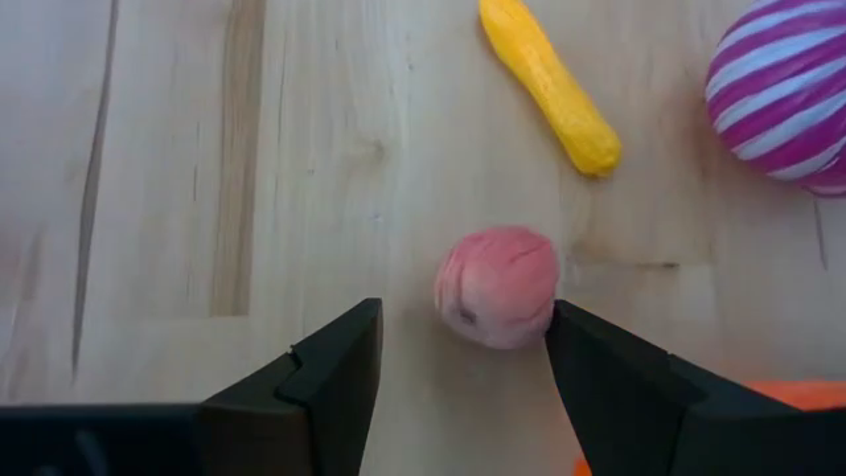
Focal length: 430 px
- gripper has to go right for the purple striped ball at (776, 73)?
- yes
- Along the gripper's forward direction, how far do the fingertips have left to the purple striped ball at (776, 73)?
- 1.1 cm
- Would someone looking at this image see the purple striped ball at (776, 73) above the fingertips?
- yes
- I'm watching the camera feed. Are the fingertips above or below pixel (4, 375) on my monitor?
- above
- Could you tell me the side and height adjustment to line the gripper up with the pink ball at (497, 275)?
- 0.6 cm to the right, 1.6 cm up
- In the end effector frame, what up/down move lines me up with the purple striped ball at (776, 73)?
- 5.9 cm up
